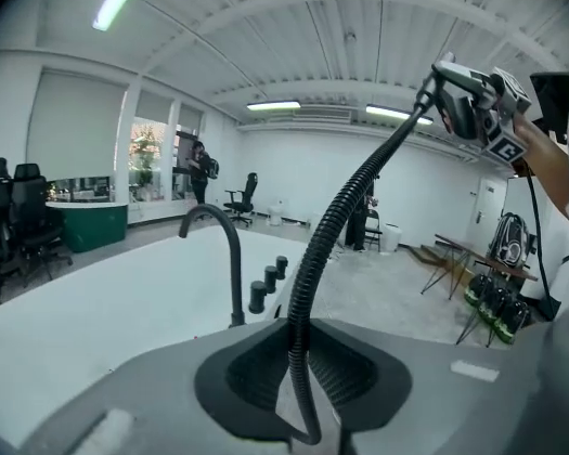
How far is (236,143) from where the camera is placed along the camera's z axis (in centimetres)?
423.0

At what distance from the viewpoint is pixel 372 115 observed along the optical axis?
2.819 metres

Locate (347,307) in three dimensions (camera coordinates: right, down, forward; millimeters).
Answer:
(538, 681, 1238)

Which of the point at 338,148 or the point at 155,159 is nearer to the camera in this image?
the point at 155,159

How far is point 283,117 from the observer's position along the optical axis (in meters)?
3.552

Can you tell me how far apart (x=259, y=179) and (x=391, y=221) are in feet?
11.396

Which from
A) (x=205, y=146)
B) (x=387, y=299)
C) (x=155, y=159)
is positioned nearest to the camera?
(x=387, y=299)

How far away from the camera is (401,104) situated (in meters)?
2.078

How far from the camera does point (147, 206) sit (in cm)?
254.3

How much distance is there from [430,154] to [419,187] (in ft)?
2.743

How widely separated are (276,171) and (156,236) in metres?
3.060

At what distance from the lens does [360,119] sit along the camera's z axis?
3185mm

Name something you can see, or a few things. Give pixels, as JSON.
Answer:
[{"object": "hose", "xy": [321, 260]}]

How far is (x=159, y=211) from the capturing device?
2785mm

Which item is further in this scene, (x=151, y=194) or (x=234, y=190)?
(x=234, y=190)

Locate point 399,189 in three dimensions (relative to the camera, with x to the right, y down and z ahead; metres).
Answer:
(2.548, -0.904, 3.138)

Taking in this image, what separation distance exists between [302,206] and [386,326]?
10.956 ft

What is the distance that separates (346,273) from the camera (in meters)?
1.840
